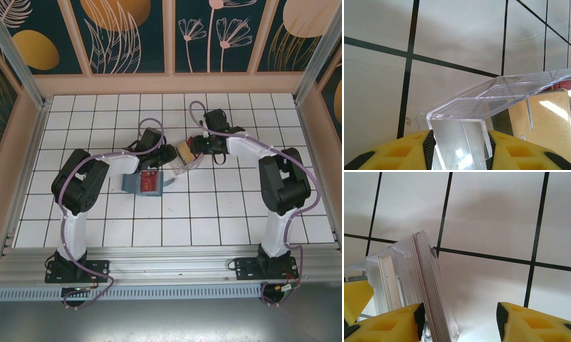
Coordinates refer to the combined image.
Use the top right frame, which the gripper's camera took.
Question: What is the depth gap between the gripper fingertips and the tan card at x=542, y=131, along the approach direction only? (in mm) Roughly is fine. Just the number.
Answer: 6

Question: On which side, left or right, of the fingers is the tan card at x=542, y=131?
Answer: right

